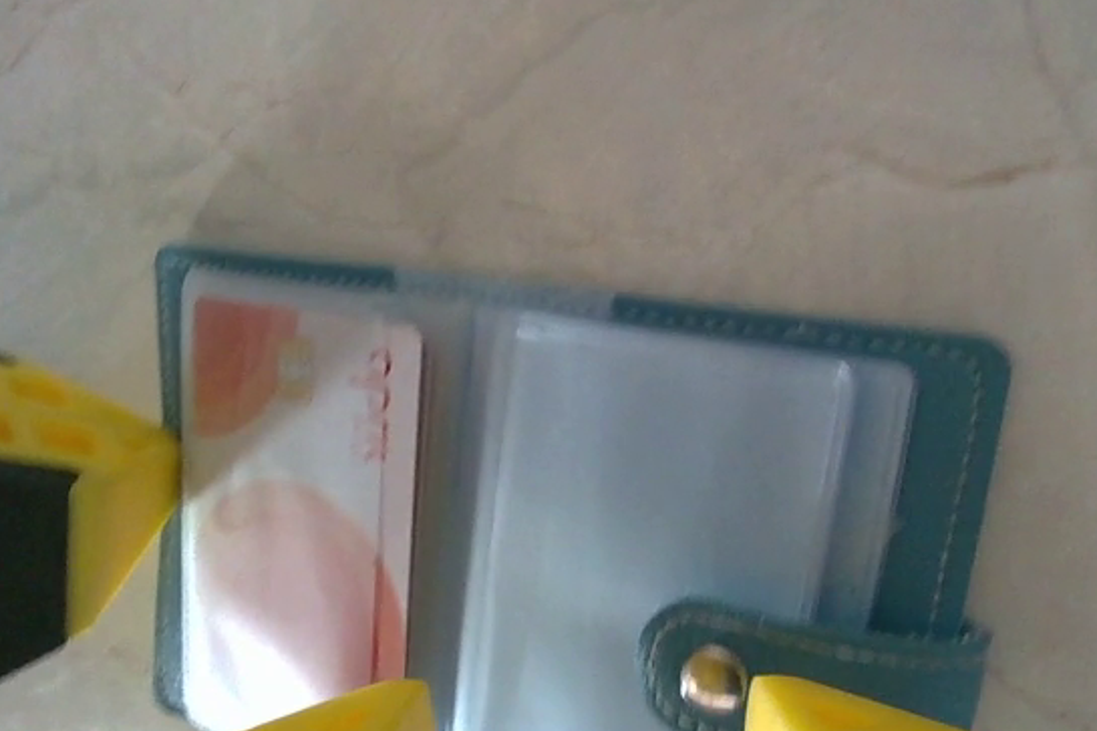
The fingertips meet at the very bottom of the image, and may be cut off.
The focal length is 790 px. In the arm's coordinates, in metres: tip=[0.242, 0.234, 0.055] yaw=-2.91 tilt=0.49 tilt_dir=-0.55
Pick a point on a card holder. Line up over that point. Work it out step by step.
Card holder: pixel (959, 442)
Where the gripper would land: (653, 631)
Gap right in the image ≈ 0.042 m
Gap up in the image ≈ 0.028 m
Image right, in the arm's axes = (cos(yaw), sin(yaw)) = (cos(-2.91), sin(-2.91)) = (-0.973, -0.230)
Image up, in the arm's axes = (-sin(yaw), cos(yaw)) = (0.230, -0.973)
Move = gap right × image right + gap up × image up = 0.042 × (-0.973, -0.230) + 0.028 × (0.230, -0.973) = (-0.034, -0.037) m
New position = tip + move = (0.242, 0.234) + (-0.034, -0.037) = (0.208, 0.197) m
Length of the move = √((-0.034)² + (-0.037)²) = 0.050 m
Lined up already (within 0.02 m)? 0.050 ≥ 0.02, so no
